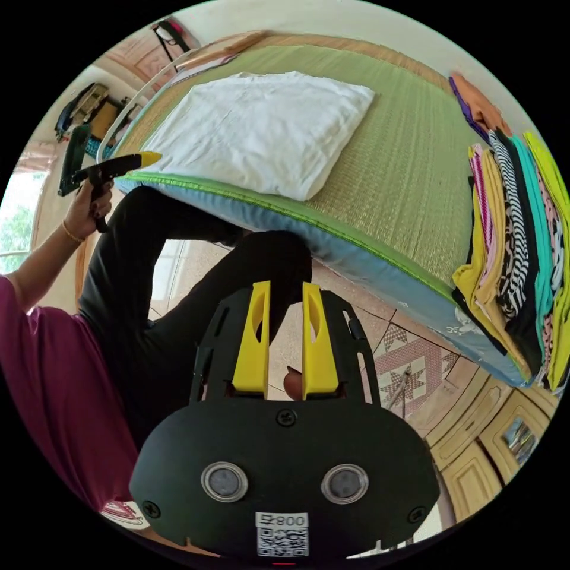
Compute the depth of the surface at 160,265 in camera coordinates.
103.4 cm or so.
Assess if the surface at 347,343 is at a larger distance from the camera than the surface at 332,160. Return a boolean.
false
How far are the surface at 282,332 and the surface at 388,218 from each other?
73.5 cm
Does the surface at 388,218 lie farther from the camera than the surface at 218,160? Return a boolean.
false
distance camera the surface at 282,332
It's roughly 85.0 cm from the lens.
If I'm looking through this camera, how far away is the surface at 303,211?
I'd estimate 24.3 cm.
